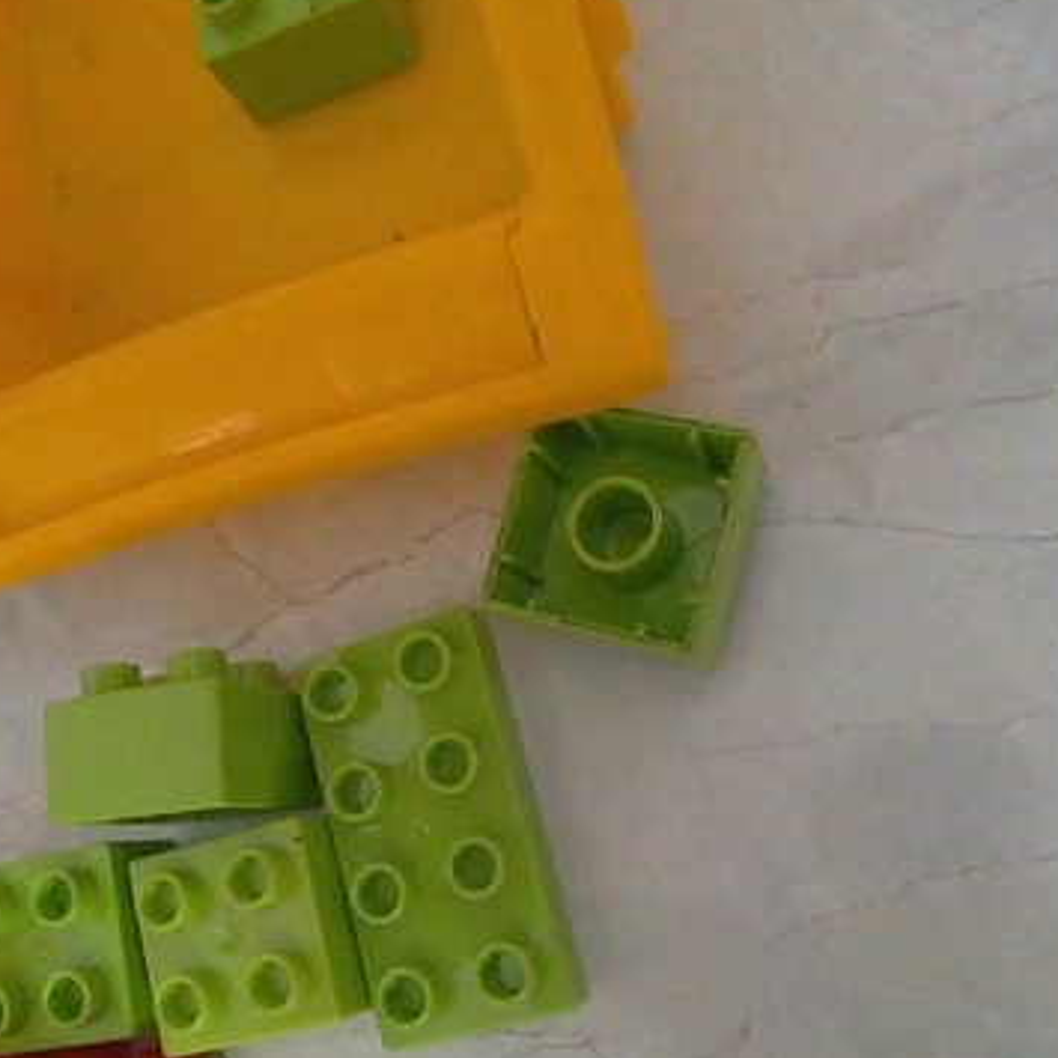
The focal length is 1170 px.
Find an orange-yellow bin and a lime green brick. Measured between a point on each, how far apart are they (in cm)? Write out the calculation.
Orange-yellow bin: pixel (75, 308), depth ≈ 21.7 cm
Lime green brick: pixel (454, 895), depth ≈ 17.6 cm
Gap across the image ≈ 12.4 cm
Depth gap = 21.7 − 17.6 = 4.1 cm
Total distance = √(gap across the image² + depth gap²) = √(12.4² + 4.1²) = 13.1 cm
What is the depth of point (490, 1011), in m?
0.172
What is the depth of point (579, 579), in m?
0.174
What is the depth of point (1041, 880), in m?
0.159
